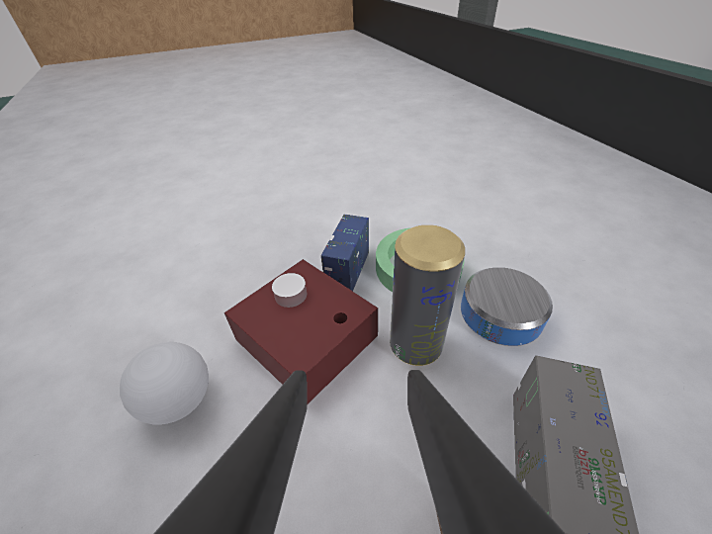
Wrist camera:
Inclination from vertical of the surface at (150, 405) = 27°
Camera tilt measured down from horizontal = 43°
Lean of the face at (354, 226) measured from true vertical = 90°
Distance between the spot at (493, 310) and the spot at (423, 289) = 12cm
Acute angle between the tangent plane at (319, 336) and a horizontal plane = 0°
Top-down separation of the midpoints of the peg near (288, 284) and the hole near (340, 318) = 6cm
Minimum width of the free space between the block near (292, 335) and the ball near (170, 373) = 4cm
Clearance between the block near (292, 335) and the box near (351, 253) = 1cm
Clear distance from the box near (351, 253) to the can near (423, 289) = 7cm
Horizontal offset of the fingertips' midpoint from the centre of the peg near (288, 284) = 19cm
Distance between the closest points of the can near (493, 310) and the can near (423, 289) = 3cm
